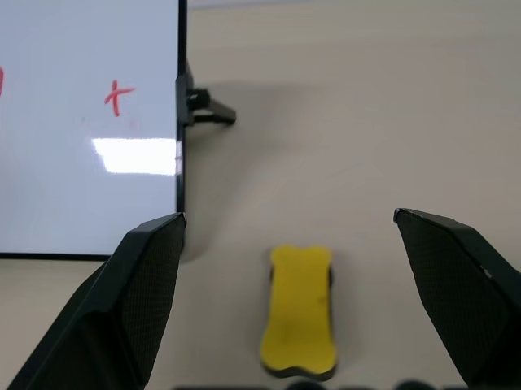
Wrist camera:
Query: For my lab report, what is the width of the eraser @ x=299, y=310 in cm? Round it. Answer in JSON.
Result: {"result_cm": 4}
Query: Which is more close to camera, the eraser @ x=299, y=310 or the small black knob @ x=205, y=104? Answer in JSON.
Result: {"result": "eraser"}
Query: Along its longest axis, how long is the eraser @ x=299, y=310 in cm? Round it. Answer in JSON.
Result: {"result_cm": 7}
